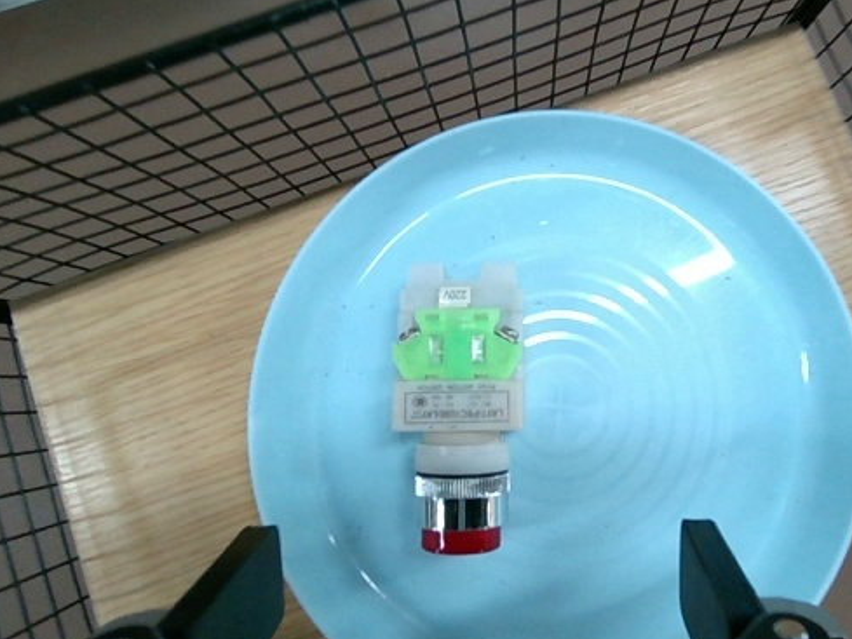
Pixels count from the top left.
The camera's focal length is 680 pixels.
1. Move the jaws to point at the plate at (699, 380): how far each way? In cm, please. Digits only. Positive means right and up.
[6.6, 2.5]
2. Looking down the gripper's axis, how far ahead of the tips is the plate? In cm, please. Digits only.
5.8
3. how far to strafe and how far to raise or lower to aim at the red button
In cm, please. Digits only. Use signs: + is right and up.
[-1.6, -1.4]
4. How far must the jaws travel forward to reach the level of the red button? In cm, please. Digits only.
2.7
